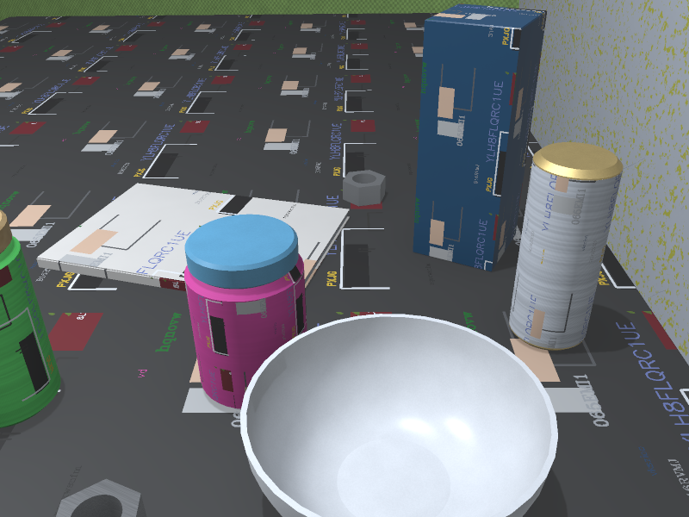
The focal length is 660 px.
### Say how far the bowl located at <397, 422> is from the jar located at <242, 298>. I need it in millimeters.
118

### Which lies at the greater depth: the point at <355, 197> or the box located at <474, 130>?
point at <355, 197>

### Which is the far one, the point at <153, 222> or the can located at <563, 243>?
point at <153, 222>

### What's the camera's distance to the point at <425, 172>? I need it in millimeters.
525

